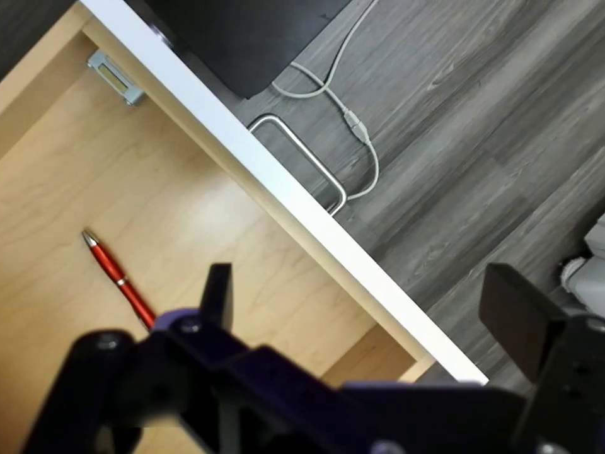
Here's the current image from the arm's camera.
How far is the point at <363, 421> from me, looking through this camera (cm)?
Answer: Somewhere near 7.6 cm.
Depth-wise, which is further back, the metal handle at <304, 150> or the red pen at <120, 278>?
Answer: It's the metal handle.
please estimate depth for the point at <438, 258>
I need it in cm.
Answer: The point at <438, 258> sits about 123.8 cm away.
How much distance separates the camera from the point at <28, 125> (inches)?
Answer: The depth is 13.6 in.
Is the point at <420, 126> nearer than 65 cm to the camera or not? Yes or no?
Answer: no
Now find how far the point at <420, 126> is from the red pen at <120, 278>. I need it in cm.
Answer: Looks like 93.0 cm.
